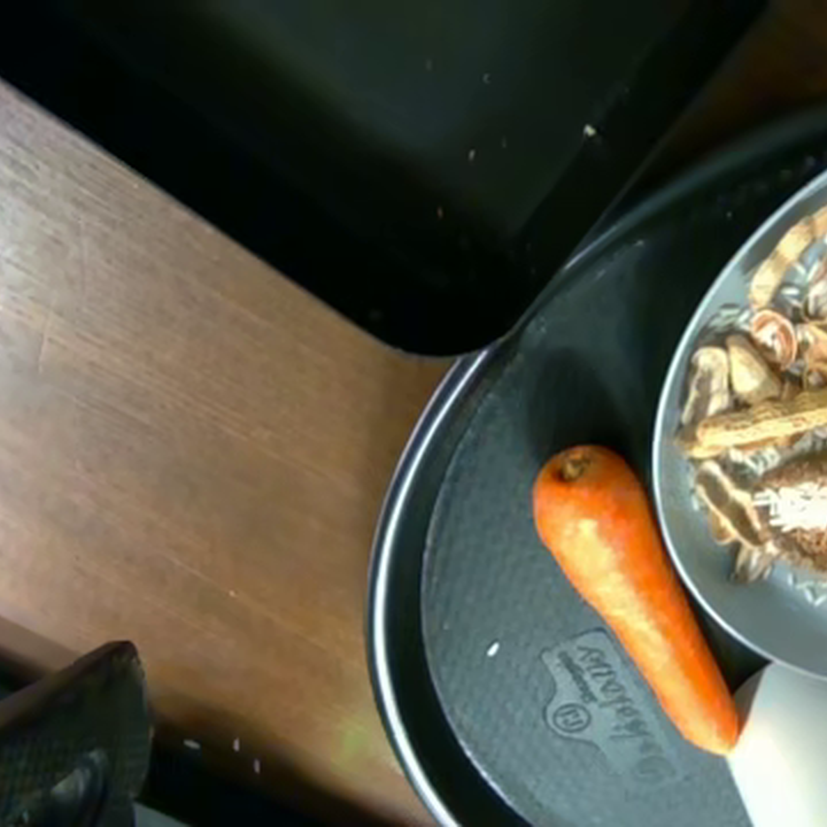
Is the shortest distance from the shallow black tray at [552, 391] to the gripper's pointing ray greater than 3.9 cm?
Answer: No.
Looking at this photo, which direction (right or left) should the gripper shift to avoid the orange carrot at [593, 515]?
Answer: left
